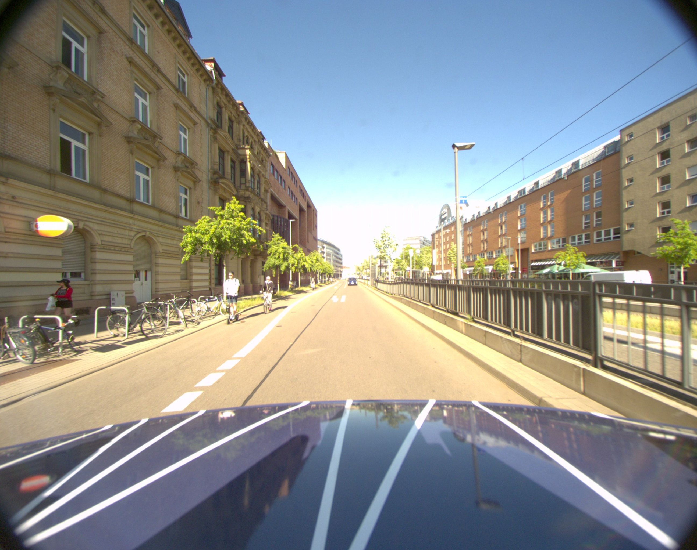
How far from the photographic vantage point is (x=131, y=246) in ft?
37.9

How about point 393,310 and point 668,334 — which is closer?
point 668,334

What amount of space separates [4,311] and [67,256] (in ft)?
8.75

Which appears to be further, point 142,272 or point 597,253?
point 597,253

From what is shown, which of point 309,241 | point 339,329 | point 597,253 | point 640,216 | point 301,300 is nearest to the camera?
point 339,329

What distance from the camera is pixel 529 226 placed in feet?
155

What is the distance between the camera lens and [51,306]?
24.5 ft

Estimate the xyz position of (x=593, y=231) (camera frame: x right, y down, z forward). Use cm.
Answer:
(3448, -658, 3462)

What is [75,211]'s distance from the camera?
9.11m

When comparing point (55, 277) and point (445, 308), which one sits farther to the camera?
point (55, 277)

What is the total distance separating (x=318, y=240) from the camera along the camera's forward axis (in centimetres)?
7238

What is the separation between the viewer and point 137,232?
11.7 metres

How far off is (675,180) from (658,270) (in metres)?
9.69

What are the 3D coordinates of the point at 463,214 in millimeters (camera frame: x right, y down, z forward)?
(35007, -19528, 75063)

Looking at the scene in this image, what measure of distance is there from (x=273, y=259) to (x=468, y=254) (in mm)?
65717

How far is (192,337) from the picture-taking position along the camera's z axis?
7688 mm

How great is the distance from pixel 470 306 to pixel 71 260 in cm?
1394

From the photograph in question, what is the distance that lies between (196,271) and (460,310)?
1639 cm

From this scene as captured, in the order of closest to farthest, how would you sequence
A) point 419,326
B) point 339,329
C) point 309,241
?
point 419,326
point 339,329
point 309,241

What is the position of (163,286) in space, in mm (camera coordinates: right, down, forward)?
(-10164, 486, 13340)

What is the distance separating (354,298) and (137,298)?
13.1 m

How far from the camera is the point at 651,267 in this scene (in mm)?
28504

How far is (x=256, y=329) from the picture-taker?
852 cm
